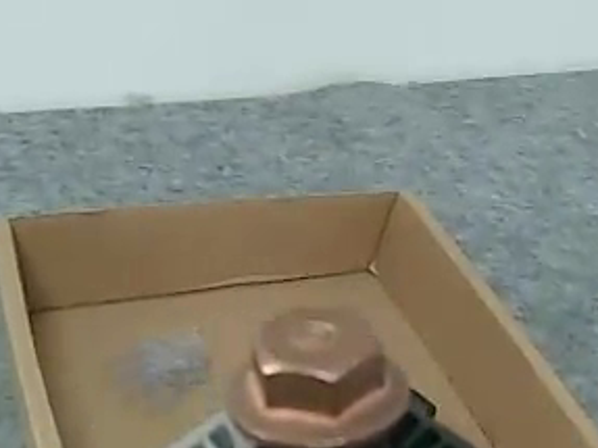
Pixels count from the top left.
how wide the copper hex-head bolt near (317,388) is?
19 millimeters.
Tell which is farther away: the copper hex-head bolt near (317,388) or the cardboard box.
The cardboard box.
